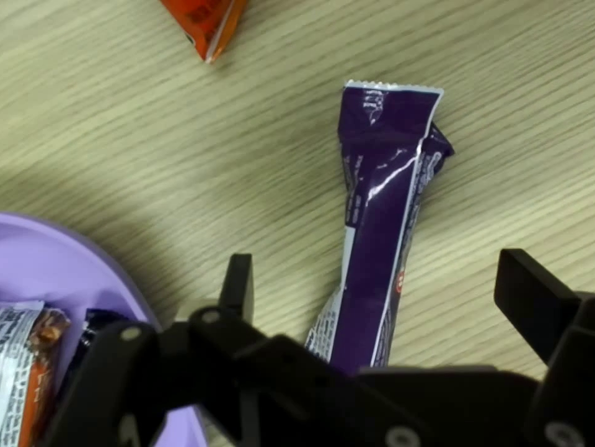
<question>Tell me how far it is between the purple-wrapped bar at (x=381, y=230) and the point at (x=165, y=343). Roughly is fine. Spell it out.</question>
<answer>ten centimetres</answer>
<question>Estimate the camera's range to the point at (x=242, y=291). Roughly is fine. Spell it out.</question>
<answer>thirteen centimetres</answer>
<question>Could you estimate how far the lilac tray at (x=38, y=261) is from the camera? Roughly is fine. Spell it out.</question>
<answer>twenty centimetres</answer>
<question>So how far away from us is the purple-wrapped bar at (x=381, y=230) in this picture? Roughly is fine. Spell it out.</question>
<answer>eighteen centimetres</answer>
